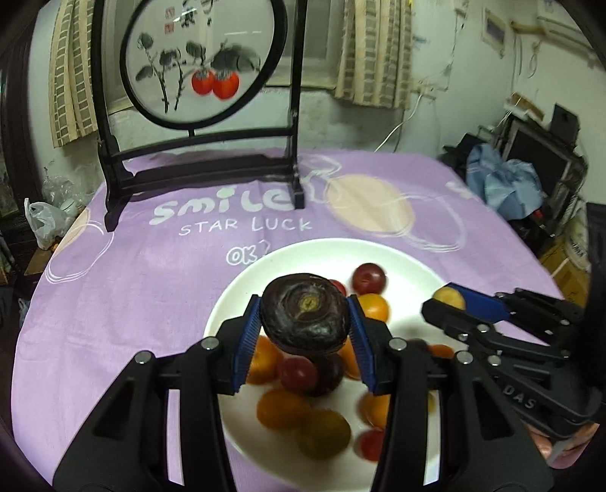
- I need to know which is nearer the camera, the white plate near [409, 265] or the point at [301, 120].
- The white plate near [409, 265].
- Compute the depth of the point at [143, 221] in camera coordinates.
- Approximately 0.316 m.
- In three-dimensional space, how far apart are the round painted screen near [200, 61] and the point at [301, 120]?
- Approximately 0.751 m.
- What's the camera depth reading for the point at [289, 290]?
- Approximately 0.114 m.
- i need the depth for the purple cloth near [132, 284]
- Approximately 0.227 m.
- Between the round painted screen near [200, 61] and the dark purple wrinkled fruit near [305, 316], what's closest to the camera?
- The dark purple wrinkled fruit.
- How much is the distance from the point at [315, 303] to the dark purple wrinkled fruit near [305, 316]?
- Approximately 0.008 m.
